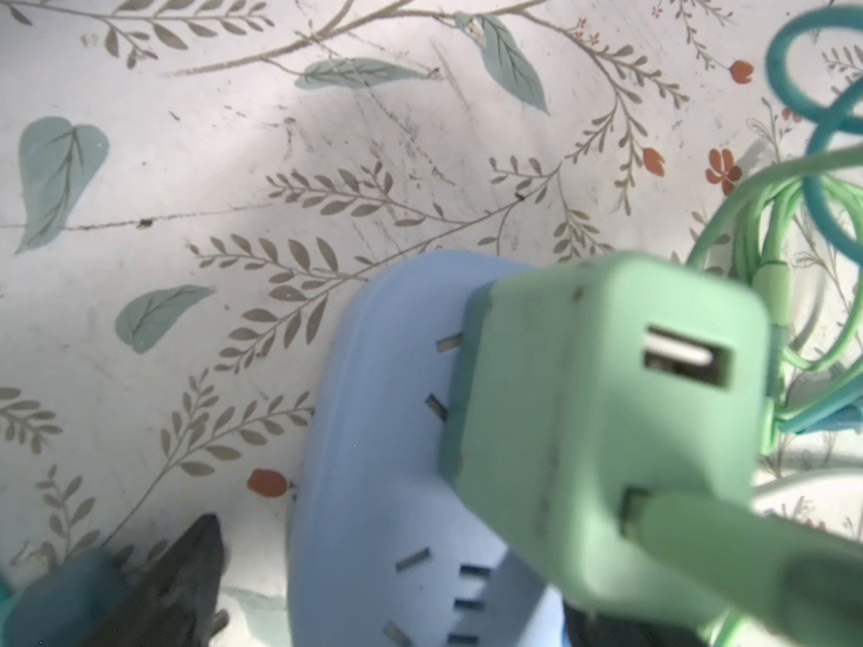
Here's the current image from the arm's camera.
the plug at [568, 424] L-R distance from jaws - 0.023 metres to the right
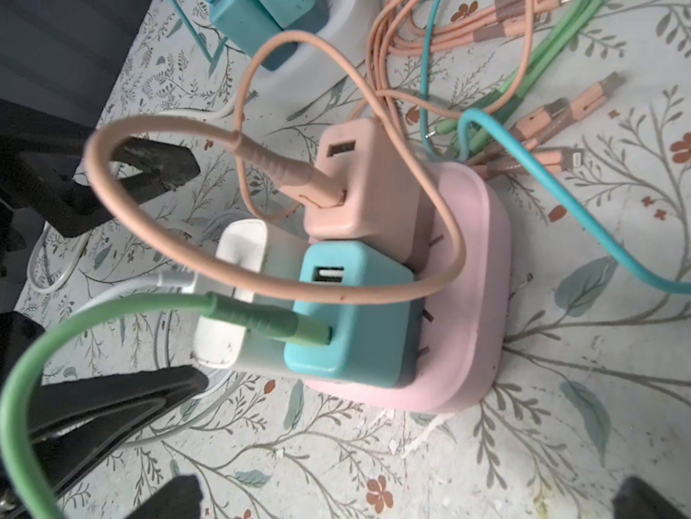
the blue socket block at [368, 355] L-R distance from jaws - 0.011 metres to the left
